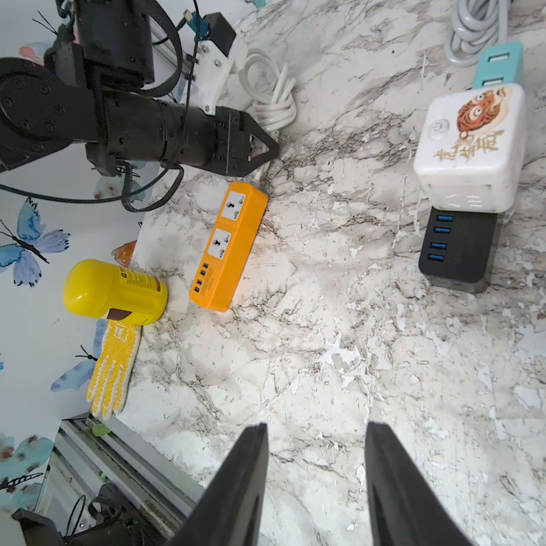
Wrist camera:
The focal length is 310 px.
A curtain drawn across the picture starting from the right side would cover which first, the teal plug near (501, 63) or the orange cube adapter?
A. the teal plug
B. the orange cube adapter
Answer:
A
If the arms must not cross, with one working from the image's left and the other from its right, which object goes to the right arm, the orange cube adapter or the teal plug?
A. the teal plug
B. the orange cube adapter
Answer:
A
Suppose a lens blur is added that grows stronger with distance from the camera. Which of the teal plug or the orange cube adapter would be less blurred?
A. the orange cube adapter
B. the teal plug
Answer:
B
